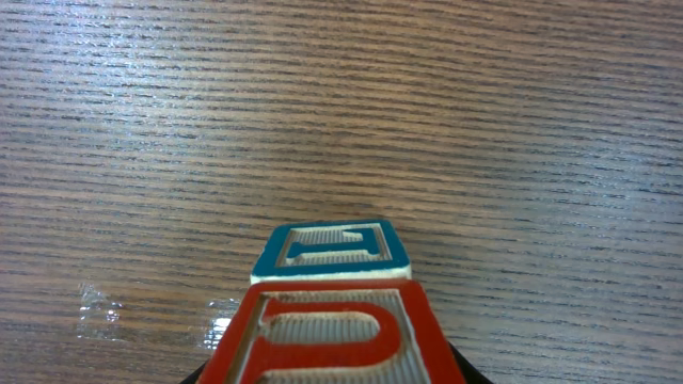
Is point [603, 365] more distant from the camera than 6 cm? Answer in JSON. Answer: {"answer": true}
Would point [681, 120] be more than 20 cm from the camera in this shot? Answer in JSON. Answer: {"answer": false}
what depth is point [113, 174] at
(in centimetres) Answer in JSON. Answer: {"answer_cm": 9.2}
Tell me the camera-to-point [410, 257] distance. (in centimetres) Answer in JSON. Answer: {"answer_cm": 9.5}
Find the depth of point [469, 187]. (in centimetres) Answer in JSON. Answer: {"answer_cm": 9.1}
